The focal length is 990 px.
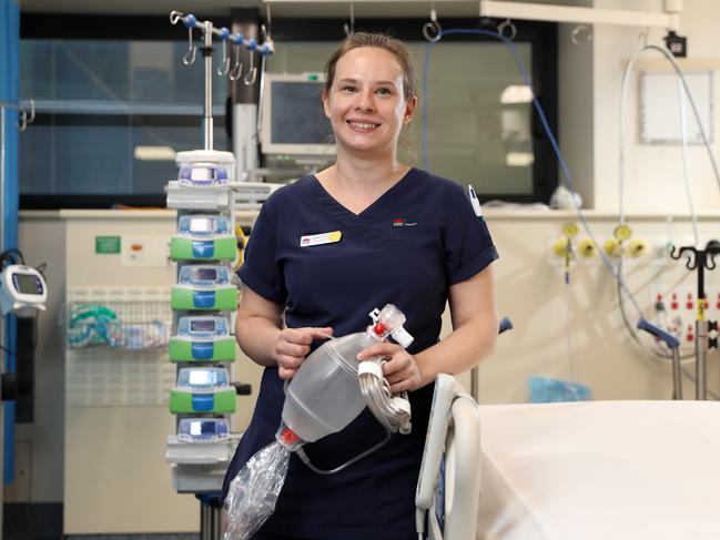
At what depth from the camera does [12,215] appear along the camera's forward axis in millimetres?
3803

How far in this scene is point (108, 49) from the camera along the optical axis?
4.30 m

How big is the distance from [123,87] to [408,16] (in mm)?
1273

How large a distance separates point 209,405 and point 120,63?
2161 mm

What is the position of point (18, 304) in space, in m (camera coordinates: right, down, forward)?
(-1.01, 0.10, 2.92)

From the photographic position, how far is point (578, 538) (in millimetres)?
1290

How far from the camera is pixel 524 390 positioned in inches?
148

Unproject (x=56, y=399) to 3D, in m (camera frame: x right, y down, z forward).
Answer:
(-1.24, 0.53, 4.03)

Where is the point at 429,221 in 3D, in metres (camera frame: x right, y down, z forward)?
(0.10, -0.07, 1.43)

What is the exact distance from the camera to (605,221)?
3.76m

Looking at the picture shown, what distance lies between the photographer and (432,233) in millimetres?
1428

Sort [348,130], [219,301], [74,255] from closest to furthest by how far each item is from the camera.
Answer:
[348,130], [219,301], [74,255]

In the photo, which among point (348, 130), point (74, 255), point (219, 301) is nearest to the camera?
point (348, 130)

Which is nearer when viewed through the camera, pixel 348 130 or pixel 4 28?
pixel 348 130

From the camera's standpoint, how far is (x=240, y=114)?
13.2ft

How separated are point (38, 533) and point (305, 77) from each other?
6.72 feet

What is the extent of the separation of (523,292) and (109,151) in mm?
1900

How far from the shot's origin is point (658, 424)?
75.5 inches

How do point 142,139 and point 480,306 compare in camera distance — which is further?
point 142,139

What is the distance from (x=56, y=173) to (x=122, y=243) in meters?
0.77

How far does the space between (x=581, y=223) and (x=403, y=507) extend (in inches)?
99.5

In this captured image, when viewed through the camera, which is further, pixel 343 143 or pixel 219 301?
pixel 219 301

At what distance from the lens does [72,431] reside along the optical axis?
370 cm
